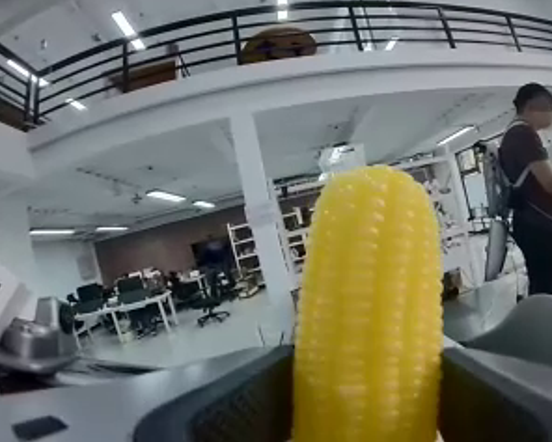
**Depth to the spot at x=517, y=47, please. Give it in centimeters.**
Approximately 257.5 cm.

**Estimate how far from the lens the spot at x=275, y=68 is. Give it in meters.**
Approximately 2.571 m.

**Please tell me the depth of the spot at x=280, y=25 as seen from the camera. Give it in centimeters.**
Approximately 303.7 cm.

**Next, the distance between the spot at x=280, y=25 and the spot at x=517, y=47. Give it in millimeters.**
Approximately 3281 mm.

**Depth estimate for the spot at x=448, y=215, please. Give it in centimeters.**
Approximately 265.8 cm.

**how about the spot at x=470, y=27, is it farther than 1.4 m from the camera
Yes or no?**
Yes.

